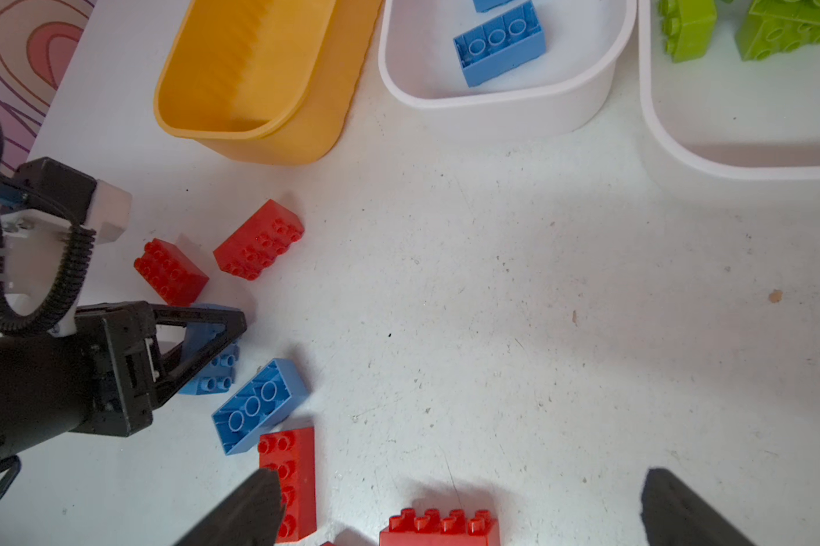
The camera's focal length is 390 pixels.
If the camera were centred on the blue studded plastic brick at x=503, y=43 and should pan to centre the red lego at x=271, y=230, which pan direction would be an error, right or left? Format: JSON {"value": "right"}
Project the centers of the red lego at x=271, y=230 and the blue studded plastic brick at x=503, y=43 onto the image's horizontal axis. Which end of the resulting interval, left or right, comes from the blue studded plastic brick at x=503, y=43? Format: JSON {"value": "right"}
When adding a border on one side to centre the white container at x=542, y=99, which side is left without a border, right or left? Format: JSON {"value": "left"}
